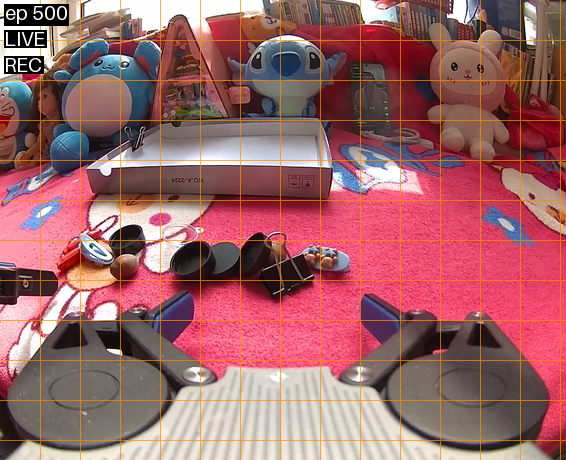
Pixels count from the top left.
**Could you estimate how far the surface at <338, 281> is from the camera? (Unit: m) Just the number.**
0.195

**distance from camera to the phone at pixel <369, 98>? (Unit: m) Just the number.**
0.491

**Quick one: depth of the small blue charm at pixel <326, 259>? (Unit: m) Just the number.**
0.196

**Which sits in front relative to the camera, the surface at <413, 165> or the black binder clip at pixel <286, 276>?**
black binder clip at pixel <286, 276>

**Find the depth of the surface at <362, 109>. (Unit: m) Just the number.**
0.496

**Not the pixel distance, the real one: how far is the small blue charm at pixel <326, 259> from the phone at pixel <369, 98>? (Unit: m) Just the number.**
0.432

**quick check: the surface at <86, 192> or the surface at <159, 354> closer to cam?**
surface at <159, 354>

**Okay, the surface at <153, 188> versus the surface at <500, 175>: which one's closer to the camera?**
surface at <153, 188>

